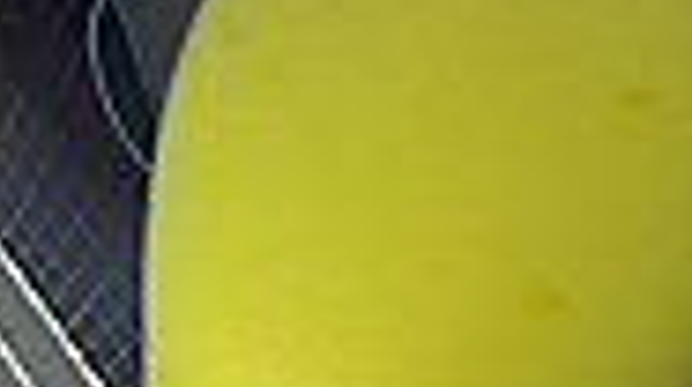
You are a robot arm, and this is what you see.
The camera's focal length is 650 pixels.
The distance between the camera and point <70, 33> comes out to 37.0 inches.
The distance from the camera to point <33, 174> is 41.2 inches.
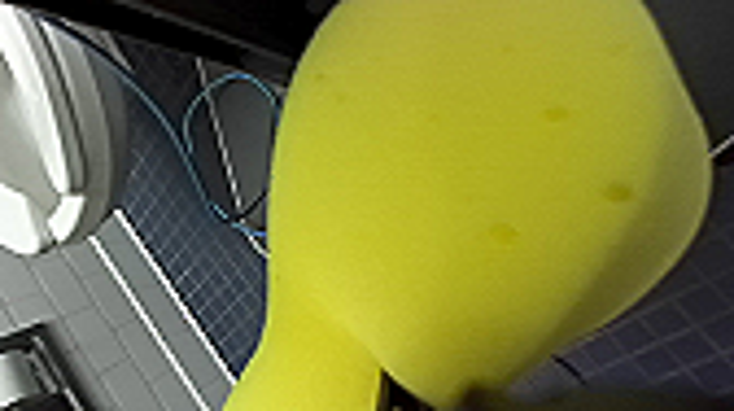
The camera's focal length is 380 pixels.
The distance between the camera and point <238, 316> comes out to 39.1 inches.
The distance from the camera to point <128, 238> is 43.8 inches.
